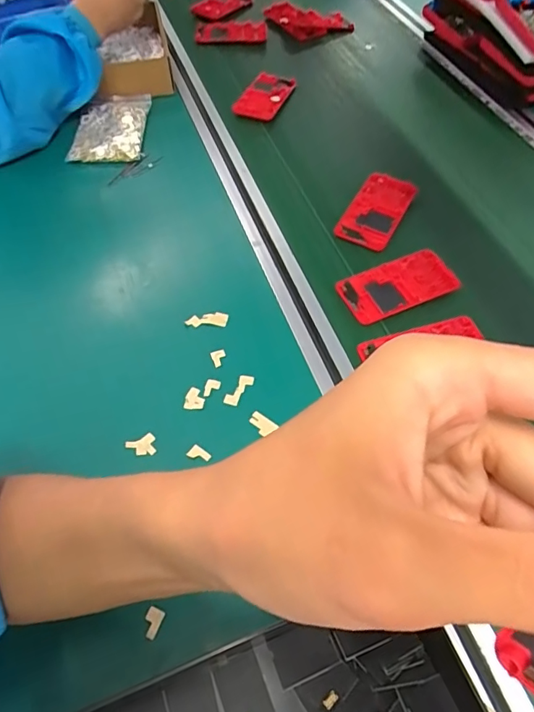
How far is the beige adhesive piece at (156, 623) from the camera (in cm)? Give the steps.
Opposite edges: (159, 608), (146, 638)
Physical span ≈ 2.3 cm
Apparent span = √((159 - 146)² + (638 - 608)²) = 33 px
Focal length ≈ 480 px
Distance from the camera = focal length · physical span / apparent span = 480 · 2.3 / 33 = 33.5 cm
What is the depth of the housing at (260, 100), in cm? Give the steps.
Opposite edges: (232, 111), (295, 81)
Physical span ≈ 10.6 cm
Apparent span = √((295 - 232)² + (111 - 81)²) = 70 px
Distance from the camera = focal length · physical span / apparent span = 480 · 10.6 / 70 = 72.7 cm
